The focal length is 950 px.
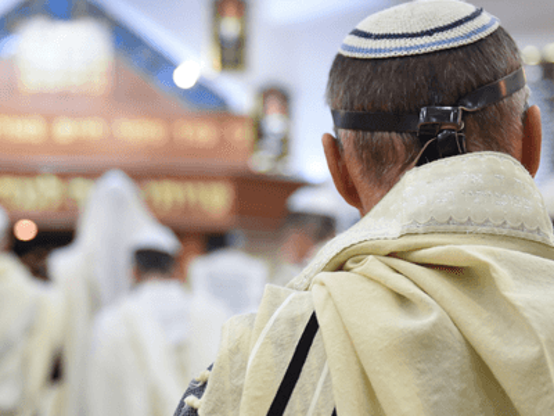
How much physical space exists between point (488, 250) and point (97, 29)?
1070cm

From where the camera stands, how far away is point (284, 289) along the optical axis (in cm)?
110

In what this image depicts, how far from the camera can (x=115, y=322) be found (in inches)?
186

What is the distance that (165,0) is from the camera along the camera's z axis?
1150cm

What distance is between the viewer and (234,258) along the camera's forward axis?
5.41 meters

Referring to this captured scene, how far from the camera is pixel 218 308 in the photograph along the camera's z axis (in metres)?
4.75

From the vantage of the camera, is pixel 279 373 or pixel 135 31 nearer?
pixel 279 373

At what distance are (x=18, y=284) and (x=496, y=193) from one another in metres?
4.48

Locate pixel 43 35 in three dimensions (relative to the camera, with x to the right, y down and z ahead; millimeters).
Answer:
(-2757, -2043, 11080)

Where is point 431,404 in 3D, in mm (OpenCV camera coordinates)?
(152, 194, 960)

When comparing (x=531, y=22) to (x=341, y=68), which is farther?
(x=531, y=22)

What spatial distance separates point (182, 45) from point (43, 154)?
2.19 metres

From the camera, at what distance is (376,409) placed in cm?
101

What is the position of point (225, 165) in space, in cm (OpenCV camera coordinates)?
(-60, -49, 1094)

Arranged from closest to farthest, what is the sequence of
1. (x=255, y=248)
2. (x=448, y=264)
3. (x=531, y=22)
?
(x=448, y=264) → (x=531, y=22) → (x=255, y=248)

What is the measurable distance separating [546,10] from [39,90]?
565cm

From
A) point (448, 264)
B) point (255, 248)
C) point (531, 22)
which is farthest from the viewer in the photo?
point (255, 248)

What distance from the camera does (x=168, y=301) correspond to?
15.4ft

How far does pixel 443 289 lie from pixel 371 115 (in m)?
0.24

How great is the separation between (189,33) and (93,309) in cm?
641

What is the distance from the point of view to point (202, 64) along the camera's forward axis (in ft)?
37.6

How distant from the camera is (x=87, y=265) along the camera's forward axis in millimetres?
5678
